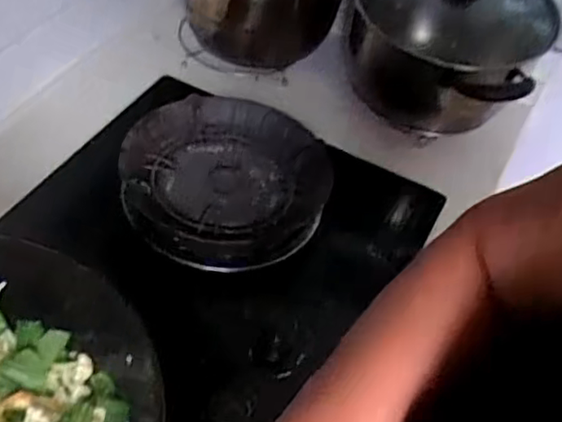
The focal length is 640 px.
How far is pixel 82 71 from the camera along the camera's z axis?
40.34 inches

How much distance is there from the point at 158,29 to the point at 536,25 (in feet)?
1.882

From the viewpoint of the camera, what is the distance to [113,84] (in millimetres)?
1061

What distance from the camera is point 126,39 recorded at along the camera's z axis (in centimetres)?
103.5

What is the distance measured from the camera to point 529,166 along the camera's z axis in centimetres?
95.6

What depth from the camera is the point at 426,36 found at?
3.127ft

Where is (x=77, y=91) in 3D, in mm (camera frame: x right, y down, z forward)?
(-334, -196, 1039)

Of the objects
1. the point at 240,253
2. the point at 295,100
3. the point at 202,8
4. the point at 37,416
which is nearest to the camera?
the point at 37,416

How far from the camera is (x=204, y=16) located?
0.941 metres

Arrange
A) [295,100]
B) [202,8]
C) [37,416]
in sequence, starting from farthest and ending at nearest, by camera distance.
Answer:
[295,100] > [202,8] > [37,416]

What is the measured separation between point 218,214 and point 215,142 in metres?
0.127

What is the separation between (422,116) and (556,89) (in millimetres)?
183

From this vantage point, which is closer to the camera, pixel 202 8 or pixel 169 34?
pixel 202 8

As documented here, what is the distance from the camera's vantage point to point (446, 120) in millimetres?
871

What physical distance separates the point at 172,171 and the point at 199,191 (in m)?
0.047

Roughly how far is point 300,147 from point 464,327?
0.533 metres

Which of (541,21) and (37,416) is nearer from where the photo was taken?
(37,416)

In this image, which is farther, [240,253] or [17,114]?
[17,114]

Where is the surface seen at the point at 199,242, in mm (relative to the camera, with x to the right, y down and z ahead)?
(-92, 35, 721)

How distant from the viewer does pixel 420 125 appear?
881mm

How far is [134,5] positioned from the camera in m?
1.007

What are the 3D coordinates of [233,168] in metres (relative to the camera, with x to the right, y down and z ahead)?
(-0.061, -0.054, 0.820)

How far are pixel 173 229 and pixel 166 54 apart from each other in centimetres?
44.9
